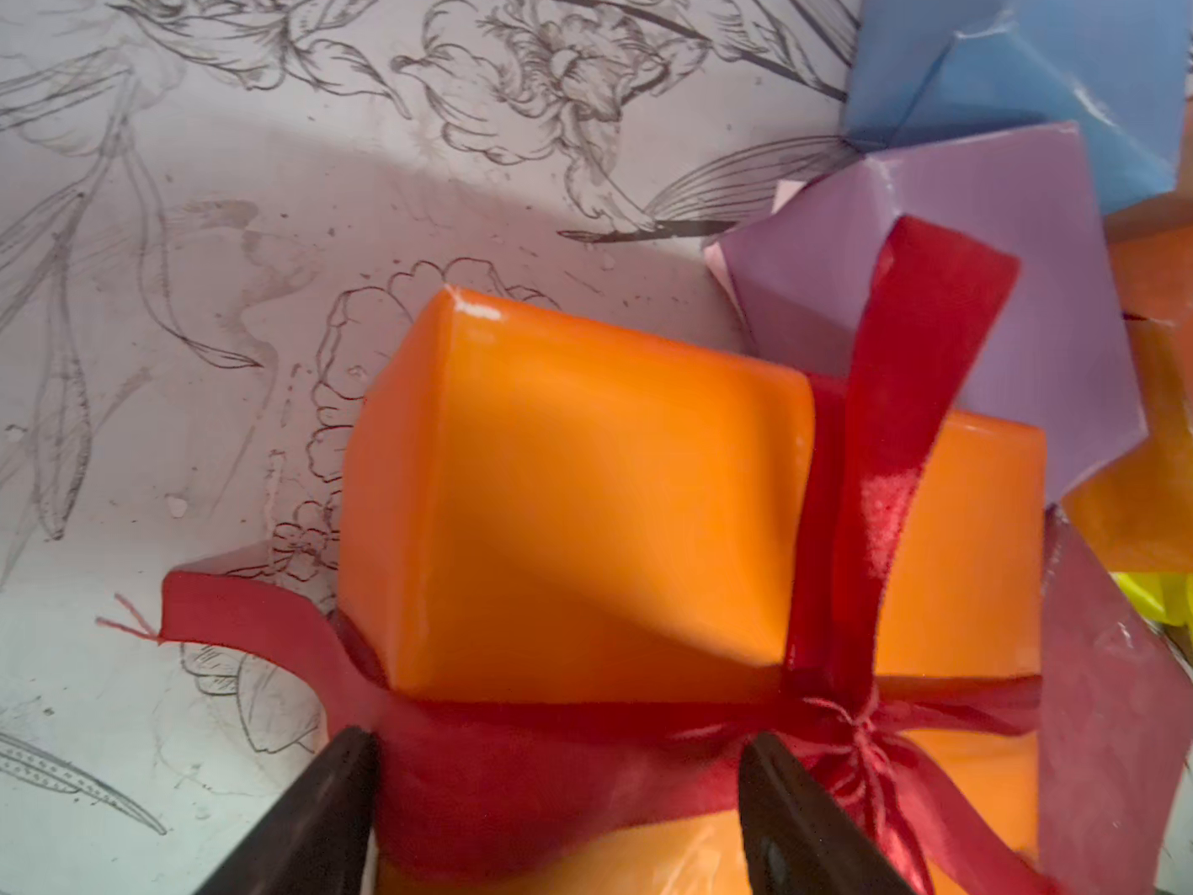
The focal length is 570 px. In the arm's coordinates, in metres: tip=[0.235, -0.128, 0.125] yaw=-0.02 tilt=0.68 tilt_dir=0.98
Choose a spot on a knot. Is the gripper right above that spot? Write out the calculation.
Knot: at (857, 717)
Where the gripper would land: (562, 763)
Error right in the picture ≈ 0.058 m
Error up in the picture ≈ 0.001 m
Picture right, in the arm's axes = (cos(yaw), sin(yaw)) = (cos(-0.02), sin(-0.02)) = (1.000, -0.020)
Picture up, in the arm's axes = (-sin(yaw), cos(yaw)) = (0.020, 1.000)
Move = error right × picture right + error up × picture up = 0.058 × (1.000, -0.020) + 0.001 × (0.020, 1.000) = (0.058, 0.000) m
New position = tip + move = (0.235, -0.128) + (0.058, 0.000) = (0.293, -0.128) m
Length of the move = √(0.058² + 0.000²) = 0.058 m
Lined up (within 0.02 m)? 0.058 ≥ 0.02, so no
